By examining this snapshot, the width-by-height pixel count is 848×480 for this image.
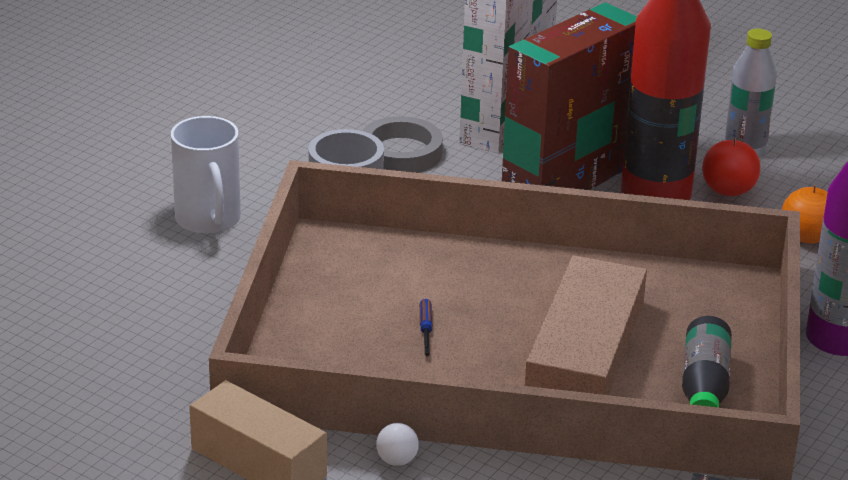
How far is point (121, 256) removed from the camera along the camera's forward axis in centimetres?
237.2

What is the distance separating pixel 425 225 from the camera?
2422mm

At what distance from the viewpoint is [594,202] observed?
236.8 centimetres

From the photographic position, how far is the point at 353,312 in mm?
2284

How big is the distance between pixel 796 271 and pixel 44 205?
2.945 ft

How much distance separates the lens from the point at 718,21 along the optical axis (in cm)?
290.8

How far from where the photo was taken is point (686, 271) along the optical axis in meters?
2.368

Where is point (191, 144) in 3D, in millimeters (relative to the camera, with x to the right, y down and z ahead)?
(-277, -114, 2431)

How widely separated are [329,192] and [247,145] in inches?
8.45

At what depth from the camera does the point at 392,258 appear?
237.6 cm

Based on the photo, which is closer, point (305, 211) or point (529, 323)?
point (529, 323)

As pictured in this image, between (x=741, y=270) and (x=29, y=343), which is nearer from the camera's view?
(x=29, y=343)

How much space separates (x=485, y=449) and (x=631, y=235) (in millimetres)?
408

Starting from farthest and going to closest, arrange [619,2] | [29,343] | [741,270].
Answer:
[619,2] → [741,270] → [29,343]

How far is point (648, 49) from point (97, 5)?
2.969 ft

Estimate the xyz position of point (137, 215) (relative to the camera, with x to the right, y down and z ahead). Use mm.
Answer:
(-344, -29, 2446)

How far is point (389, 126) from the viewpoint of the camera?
2.600 meters
